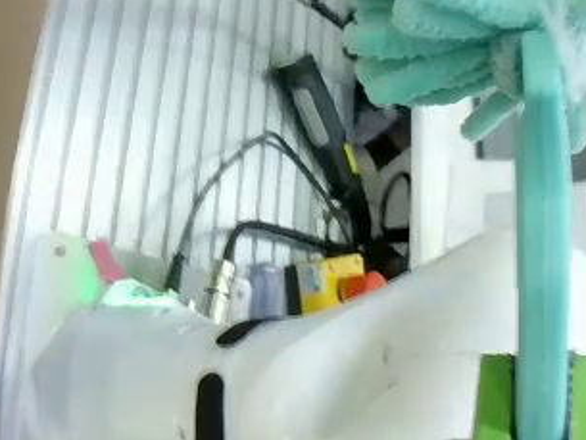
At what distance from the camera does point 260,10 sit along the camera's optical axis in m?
0.827

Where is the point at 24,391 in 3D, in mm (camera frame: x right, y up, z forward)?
(-216, -138, 518)

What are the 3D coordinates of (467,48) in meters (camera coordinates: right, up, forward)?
(0.038, 0.037, 0.145)

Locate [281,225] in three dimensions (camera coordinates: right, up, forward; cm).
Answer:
(-1.3, -0.7, 80.2)

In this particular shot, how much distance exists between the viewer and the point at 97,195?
2.119ft

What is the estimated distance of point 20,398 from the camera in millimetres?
514

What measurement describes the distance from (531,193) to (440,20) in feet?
0.127

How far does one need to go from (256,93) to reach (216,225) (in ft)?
0.559

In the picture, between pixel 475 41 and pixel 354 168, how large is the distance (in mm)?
731

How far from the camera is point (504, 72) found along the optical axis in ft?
0.452

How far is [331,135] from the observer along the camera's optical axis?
33.34 inches

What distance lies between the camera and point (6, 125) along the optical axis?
16.26 inches

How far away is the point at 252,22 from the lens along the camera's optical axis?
0.812 meters

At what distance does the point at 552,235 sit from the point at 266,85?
71.4 cm

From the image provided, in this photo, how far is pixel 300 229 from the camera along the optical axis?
81.4 cm

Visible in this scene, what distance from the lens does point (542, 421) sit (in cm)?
12.4
